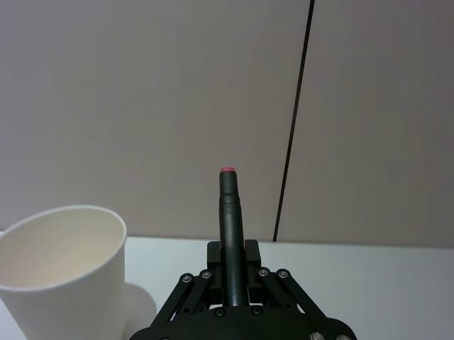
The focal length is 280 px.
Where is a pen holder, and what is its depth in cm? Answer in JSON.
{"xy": [59, 272], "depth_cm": 23.1}
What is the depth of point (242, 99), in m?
0.294
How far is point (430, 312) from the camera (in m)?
0.290
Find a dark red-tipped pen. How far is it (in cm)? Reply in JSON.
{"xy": [228, 212], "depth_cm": 17.2}
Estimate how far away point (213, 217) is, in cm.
35.9
